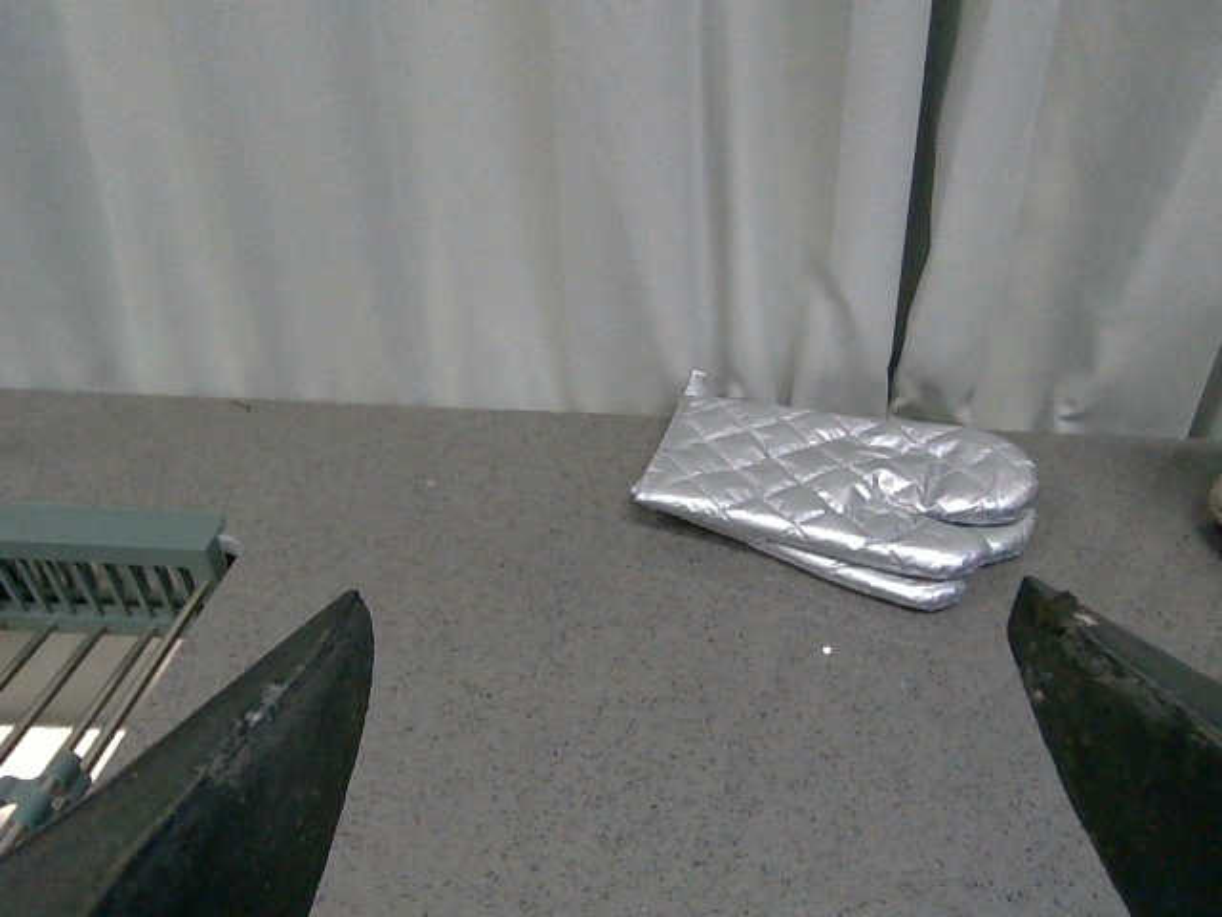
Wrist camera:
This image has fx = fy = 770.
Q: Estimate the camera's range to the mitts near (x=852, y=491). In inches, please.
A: About 20 inches.
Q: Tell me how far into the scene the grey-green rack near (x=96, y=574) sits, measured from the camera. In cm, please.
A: About 49 centimeters from the camera.
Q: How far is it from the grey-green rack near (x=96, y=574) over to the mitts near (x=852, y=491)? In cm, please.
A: 50 centimeters
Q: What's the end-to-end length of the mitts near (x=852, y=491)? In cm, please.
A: close to 25 centimeters
